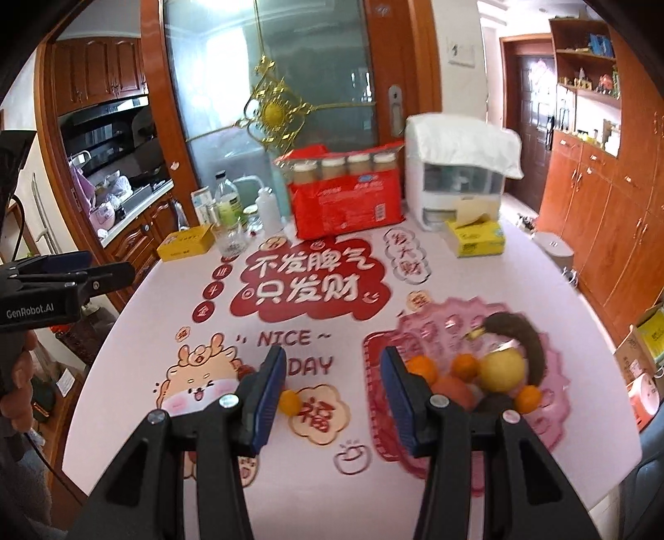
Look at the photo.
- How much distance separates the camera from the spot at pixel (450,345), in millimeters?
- 342 millimeters.
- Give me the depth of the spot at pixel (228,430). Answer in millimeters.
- 65 millimeters.
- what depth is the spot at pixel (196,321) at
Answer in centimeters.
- 47.2 centimeters.
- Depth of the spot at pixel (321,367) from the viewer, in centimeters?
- 37.1 centimeters.
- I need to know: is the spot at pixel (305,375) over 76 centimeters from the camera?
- No.
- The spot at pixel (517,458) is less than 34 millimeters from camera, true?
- No.
